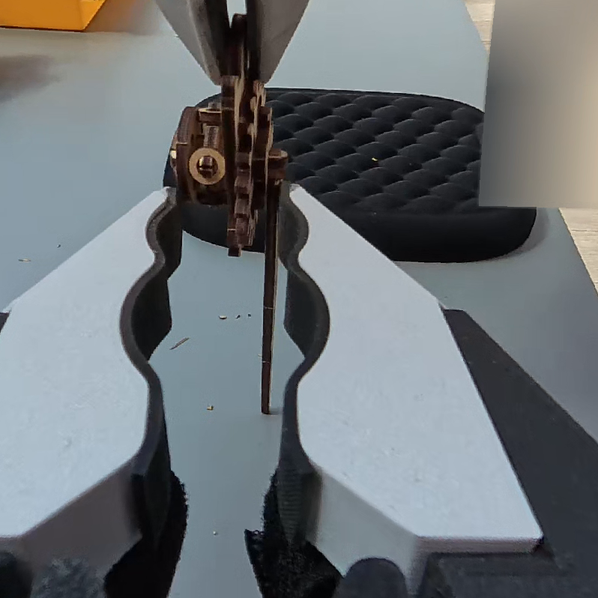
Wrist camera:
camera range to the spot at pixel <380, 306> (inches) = 4
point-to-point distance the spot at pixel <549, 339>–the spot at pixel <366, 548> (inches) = 8
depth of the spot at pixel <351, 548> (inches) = 3
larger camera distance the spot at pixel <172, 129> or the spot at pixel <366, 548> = spot at pixel <172, 129>
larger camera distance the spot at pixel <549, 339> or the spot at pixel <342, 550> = spot at pixel <549, 339>
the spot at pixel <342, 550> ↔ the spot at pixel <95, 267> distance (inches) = 2
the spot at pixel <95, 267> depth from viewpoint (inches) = 4
